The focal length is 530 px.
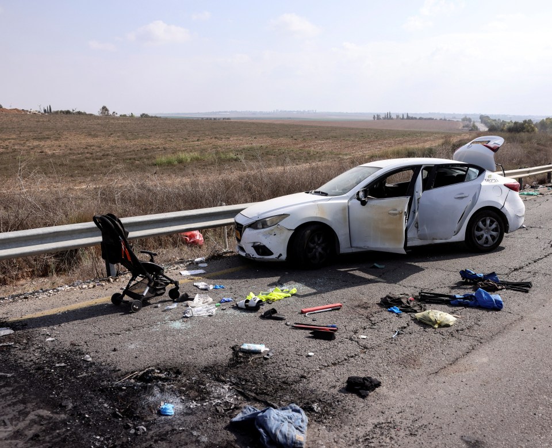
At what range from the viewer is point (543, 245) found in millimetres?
8906

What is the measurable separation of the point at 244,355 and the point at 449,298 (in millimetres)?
2736

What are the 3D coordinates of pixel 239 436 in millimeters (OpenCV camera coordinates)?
(-242, 1408, 3525)

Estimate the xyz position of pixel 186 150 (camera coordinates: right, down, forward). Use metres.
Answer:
(-6.90, -5.64, 41.00)

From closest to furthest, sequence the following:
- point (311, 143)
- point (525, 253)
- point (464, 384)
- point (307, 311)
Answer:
1. point (464, 384)
2. point (307, 311)
3. point (525, 253)
4. point (311, 143)

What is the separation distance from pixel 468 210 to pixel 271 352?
4.95 meters

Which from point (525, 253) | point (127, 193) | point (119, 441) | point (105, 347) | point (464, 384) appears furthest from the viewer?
point (127, 193)

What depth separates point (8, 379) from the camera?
14.3 ft

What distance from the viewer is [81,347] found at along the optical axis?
16.5 ft

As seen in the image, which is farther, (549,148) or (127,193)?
(549,148)

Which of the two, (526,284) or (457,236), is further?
(457,236)

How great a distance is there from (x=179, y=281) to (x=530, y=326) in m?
4.35

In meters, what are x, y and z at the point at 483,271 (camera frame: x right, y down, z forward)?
(2.93, 0.66, 7.49)

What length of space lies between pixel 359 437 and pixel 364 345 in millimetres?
1526

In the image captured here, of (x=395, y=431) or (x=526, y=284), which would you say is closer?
(x=395, y=431)

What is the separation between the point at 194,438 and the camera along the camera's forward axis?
348 centimetres

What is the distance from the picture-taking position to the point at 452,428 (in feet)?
11.8

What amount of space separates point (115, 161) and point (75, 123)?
5094 cm

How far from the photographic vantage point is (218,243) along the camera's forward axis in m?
9.83

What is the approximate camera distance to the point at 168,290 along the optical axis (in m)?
6.91

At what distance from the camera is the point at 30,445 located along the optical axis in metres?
3.38

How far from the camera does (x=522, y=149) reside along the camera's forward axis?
2559 cm

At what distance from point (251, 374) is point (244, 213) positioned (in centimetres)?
407
